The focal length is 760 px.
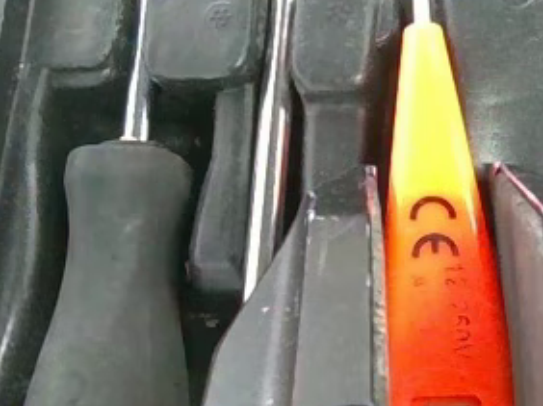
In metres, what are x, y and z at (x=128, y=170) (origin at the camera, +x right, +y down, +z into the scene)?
(-0.021, -0.005, 0.114)

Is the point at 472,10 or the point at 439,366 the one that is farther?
the point at 472,10

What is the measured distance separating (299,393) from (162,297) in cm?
5.2

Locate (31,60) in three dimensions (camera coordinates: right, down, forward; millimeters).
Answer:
(-37, -22, 122)

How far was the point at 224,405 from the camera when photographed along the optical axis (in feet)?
0.212

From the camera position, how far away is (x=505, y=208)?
0.299ft

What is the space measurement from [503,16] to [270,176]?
4.1 cm

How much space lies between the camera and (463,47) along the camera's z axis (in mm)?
107

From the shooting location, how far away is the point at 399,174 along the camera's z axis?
0.328ft

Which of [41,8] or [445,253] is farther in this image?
[41,8]

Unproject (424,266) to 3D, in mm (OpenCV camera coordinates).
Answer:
(19, 8, 92)

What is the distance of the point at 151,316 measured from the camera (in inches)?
4.33

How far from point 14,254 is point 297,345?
61 mm

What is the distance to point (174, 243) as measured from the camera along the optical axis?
0.114 m

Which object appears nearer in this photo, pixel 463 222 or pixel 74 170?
pixel 463 222

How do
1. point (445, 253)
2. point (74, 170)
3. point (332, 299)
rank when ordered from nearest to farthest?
point (332, 299)
point (445, 253)
point (74, 170)

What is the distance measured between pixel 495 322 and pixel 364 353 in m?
0.028

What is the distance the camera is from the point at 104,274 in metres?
0.111

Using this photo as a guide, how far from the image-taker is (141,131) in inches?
4.73

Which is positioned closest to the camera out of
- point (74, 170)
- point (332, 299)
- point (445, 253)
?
point (332, 299)

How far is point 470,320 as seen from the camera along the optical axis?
0.088 m

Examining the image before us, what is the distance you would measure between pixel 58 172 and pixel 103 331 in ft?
0.088
